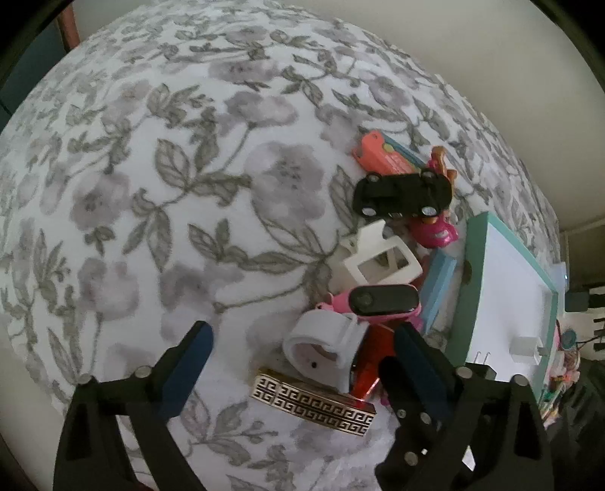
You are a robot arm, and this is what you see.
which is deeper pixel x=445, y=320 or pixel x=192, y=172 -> pixel x=445, y=320
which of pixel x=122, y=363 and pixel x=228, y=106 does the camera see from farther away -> pixel x=228, y=106
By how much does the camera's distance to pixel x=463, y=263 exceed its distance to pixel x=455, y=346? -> roughly 0.030 m
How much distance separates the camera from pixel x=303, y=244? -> roughly 0.159 m
